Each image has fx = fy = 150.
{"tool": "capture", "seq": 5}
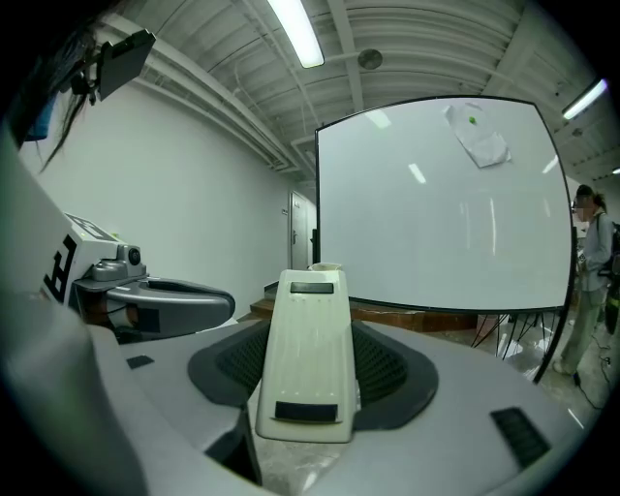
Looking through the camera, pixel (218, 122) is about 123.8 centimeters away.
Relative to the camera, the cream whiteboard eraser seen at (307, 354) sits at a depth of 7.3 centimeters.
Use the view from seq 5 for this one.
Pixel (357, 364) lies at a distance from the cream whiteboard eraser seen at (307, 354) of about 3.1 centimeters.
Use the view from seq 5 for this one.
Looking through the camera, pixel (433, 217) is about 44.0 centimeters away.
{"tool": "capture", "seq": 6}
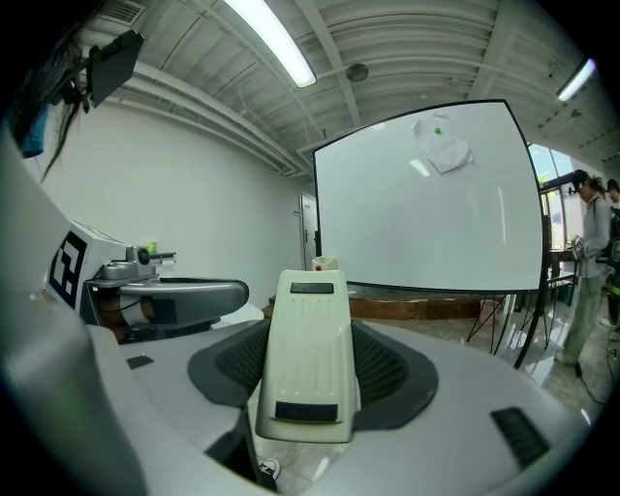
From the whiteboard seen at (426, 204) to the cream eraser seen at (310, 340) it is 74.4 centimeters.
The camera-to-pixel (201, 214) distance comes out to 145.3 centimeters.
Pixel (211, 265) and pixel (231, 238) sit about 44.0 centimeters from each other.
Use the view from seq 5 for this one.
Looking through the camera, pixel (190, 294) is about 9.9 centimeters away.
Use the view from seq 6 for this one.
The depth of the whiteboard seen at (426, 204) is 54.9 centimeters.
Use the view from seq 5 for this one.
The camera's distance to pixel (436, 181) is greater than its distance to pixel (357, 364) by 35.1 centimeters.
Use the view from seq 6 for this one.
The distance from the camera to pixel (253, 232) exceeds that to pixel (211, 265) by 59.5 centimeters.
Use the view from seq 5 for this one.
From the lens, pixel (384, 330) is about 7.2 centimeters away.
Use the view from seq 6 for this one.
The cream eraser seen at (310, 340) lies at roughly 7.7 centimeters from the camera.
